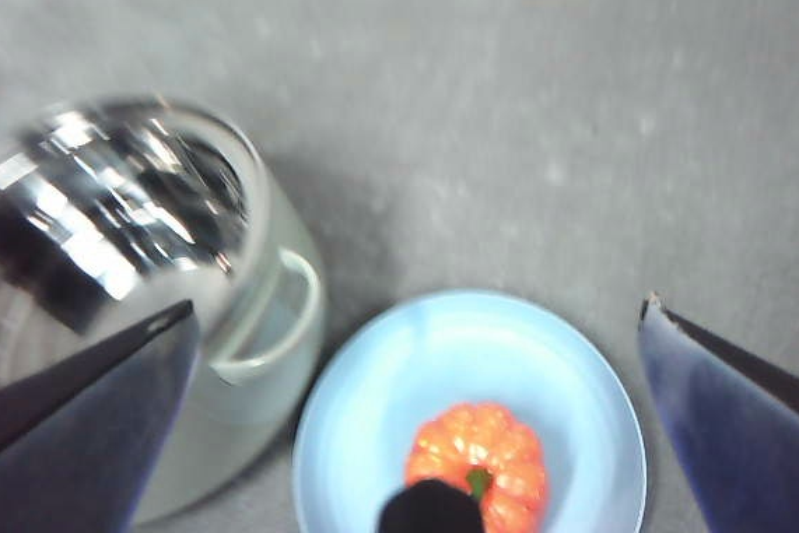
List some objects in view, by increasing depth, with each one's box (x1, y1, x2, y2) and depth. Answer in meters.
orange pumpkin: [406, 403, 549, 533]; 0.328 m
light blue plate: [294, 291, 646, 533]; 0.421 m

